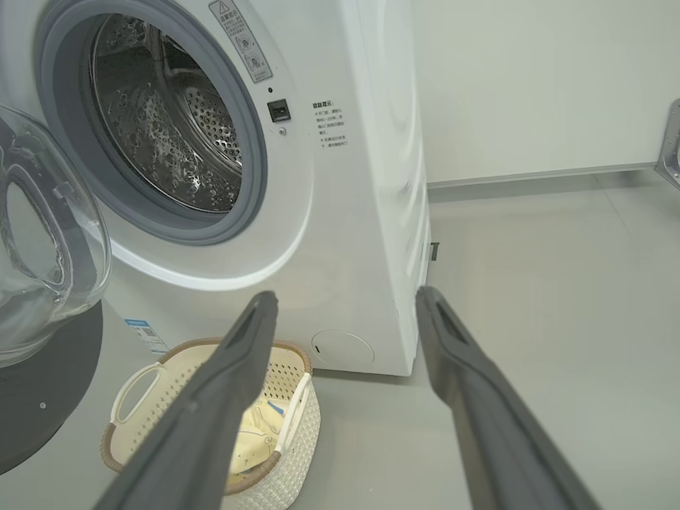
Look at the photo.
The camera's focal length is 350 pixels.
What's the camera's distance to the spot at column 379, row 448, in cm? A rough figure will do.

about 53 cm

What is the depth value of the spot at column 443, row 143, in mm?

about 951 mm

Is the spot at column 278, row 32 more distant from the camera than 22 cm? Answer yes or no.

yes

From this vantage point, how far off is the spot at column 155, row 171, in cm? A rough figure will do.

about 61 cm

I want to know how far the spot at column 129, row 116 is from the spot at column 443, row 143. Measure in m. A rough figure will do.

about 0.73 m

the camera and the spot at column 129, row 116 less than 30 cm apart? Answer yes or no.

no

